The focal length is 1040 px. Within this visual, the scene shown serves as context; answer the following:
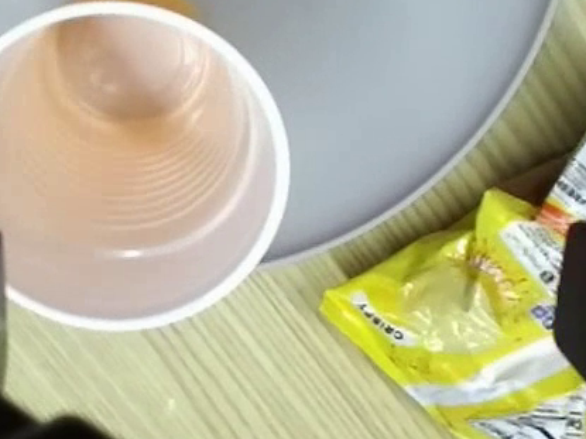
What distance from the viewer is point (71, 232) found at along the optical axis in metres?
0.319

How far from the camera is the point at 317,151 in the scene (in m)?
0.393

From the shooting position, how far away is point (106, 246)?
318 millimetres

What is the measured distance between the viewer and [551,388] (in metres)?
0.398

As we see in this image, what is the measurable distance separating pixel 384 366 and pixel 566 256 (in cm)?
24.3

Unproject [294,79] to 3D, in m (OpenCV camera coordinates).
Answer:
(0.000, -0.051, 0.383)

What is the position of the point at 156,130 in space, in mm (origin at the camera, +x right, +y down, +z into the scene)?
(-50, -33, 377)

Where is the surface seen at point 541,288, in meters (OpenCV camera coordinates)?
(0.083, 0.023, 0.384)

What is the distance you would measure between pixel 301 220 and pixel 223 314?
0.050m

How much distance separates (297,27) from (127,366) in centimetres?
15.4

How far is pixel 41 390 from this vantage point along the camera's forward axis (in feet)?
1.391

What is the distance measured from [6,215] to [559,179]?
0.185m

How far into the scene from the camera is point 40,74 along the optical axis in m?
0.352

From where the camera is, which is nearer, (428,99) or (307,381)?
(428,99)

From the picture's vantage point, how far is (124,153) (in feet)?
1.213

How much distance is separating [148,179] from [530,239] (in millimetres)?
133

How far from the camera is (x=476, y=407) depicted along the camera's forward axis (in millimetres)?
405

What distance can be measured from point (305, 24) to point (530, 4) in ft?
0.249

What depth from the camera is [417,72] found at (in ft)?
1.264

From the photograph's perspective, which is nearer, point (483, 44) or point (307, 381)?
point (483, 44)
